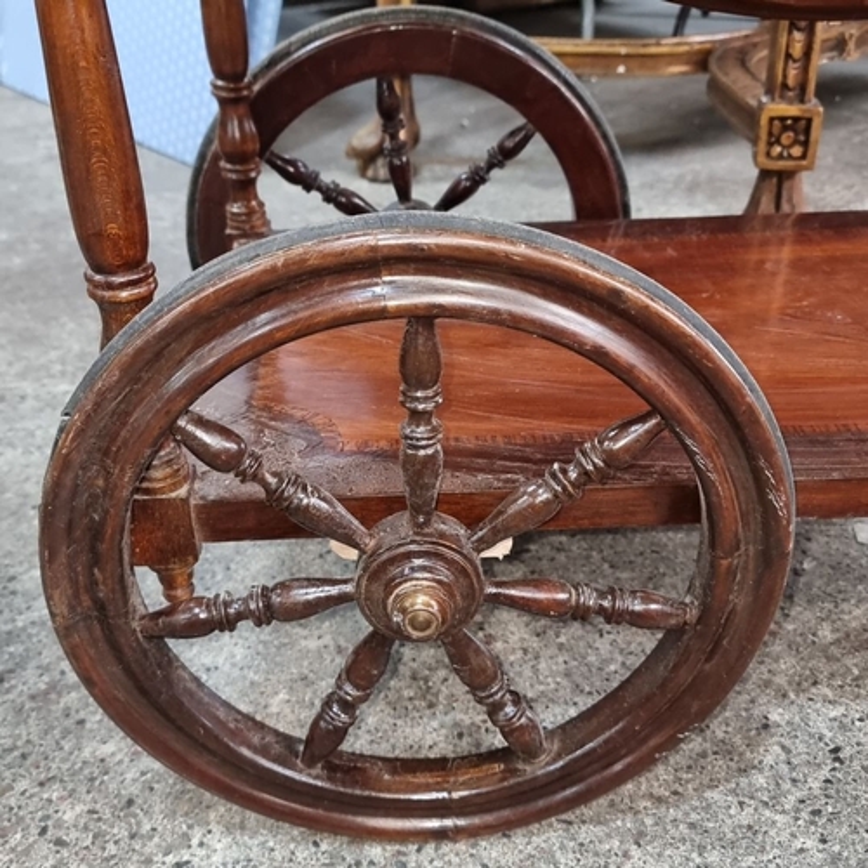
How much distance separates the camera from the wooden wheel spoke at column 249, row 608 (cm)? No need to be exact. 79 centimeters
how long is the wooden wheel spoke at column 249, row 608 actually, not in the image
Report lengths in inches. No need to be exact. 4 inches
